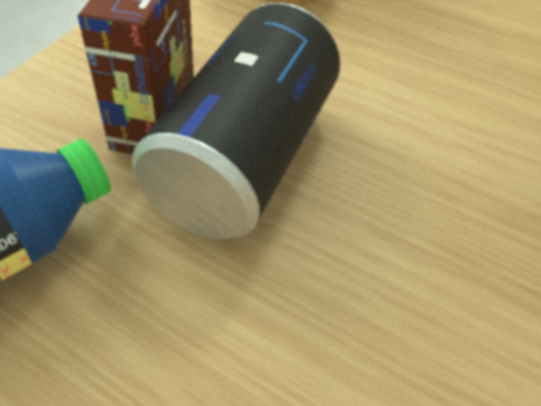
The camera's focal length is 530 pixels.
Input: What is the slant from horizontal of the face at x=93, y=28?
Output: 90 deg.
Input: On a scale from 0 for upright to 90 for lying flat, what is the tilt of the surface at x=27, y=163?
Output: 58 deg.
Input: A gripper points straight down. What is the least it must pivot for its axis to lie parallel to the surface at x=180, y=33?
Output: 0 deg.
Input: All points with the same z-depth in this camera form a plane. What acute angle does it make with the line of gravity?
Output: 51 deg.
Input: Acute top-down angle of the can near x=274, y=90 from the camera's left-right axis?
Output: 67 deg.
